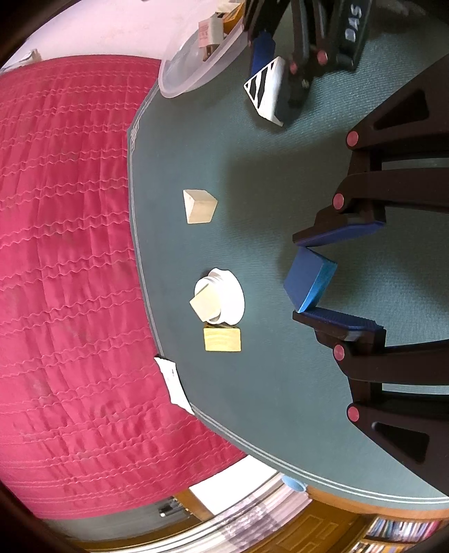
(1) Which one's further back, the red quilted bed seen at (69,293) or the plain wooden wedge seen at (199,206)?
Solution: the red quilted bed
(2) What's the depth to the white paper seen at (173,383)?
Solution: 45 cm
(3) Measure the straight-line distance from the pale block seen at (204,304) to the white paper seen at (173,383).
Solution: 35 cm
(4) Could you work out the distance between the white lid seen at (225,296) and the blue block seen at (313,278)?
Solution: 12 cm
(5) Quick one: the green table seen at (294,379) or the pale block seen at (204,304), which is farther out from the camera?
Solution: the pale block
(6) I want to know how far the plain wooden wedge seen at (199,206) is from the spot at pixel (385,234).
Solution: 17 cm
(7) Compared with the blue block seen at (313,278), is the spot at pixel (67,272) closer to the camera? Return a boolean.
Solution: false
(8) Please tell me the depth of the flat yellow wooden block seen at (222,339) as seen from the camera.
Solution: 23 cm
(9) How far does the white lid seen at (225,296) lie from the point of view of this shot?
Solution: 21 cm
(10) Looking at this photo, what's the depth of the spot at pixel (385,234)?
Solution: 11 cm
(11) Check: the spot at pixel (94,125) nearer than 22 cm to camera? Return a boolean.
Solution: false
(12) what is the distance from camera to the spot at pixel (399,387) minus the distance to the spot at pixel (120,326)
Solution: -33 cm
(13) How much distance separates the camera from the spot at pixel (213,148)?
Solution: 21 cm
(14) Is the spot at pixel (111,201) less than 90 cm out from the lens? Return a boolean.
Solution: true
